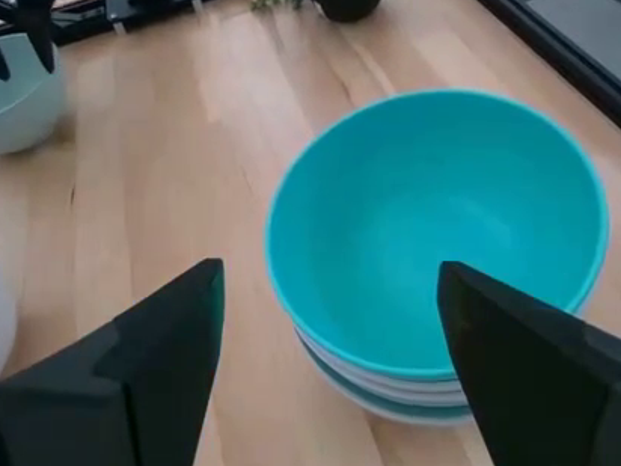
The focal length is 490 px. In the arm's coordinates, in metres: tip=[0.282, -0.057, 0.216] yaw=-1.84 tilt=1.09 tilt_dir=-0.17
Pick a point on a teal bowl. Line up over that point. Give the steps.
Teal bowl: at (445, 177)
Spot straight below the gripper: below the image
Error right in the image ≈ 0.058 m
Error up in the image ≈ 0.137 m
Image right, in the arm's axes = (cos(yaw), sin(yaw)) = (cos(-1.84), sin(-1.84)) = (-0.266, -0.964)
Image up, in the arm's axes = (-sin(yaw), cos(yaw)) = (0.964, -0.266)
Move = error right * image right + error up * image up = 0.058 * (-0.266, -0.964) + 0.137 * (0.964, -0.266) = (0.117, -0.092) m
Target = tip + move = (0.282, -0.057) + (0.117, -0.092) = (0.399, -0.149) m
Length of the move = sqrt(0.117^2 + (-0.092)^2) = 0.149 m
Lined up before moving (within 0.02 m)? 0.149 >= 0.02, so no
